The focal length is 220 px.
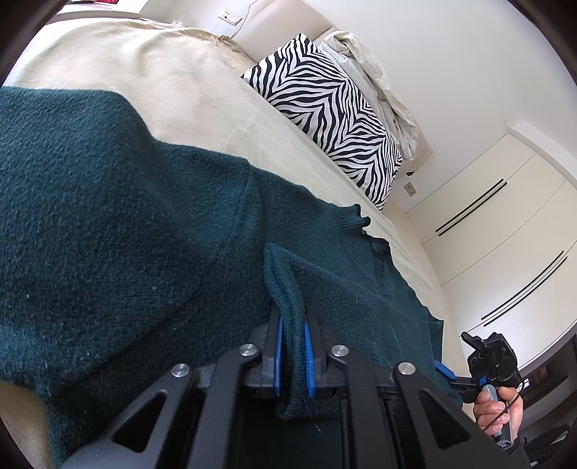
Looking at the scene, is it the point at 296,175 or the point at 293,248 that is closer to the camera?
the point at 293,248

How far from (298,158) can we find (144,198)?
0.825ft

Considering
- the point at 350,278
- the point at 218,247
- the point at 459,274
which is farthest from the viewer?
the point at 459,274

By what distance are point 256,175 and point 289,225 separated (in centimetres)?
4.4

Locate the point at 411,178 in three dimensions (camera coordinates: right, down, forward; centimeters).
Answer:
(127.0, -73.6, 193.7)

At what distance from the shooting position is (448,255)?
5.491 feet

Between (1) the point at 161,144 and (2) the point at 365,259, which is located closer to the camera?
(1) the point at 161,144

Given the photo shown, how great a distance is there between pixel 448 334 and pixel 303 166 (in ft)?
2.107

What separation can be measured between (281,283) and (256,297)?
1.5 centimetres

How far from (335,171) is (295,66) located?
1.083ft

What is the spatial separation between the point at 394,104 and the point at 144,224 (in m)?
0.920

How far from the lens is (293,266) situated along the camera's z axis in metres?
0.132

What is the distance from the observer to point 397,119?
0.707m

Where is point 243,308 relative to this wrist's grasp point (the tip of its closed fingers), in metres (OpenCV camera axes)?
(-0.021, -0.007, -0.029)

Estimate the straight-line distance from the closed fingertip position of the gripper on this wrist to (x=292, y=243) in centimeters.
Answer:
4.5

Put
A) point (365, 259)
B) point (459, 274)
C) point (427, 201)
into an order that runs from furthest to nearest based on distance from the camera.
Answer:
point (427, 201) > point (459, 274) > point (365, 259)

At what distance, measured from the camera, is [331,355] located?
0.074 meters

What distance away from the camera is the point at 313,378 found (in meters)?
0.066

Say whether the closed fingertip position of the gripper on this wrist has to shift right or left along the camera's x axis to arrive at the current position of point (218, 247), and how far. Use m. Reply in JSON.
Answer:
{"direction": "left", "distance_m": 0.034}

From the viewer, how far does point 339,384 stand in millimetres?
64

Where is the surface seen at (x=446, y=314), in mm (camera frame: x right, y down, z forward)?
(582, 238, 637)

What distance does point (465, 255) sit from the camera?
1.522 metres

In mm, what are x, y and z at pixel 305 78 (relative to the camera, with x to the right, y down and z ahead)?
(46, -458, 461)

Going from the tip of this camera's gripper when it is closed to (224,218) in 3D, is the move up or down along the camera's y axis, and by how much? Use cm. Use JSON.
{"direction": "up", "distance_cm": 5.2}

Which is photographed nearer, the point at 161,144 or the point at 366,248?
the point at 161,144

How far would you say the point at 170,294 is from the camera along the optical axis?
0.076 metres

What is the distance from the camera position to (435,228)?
1.894 meters
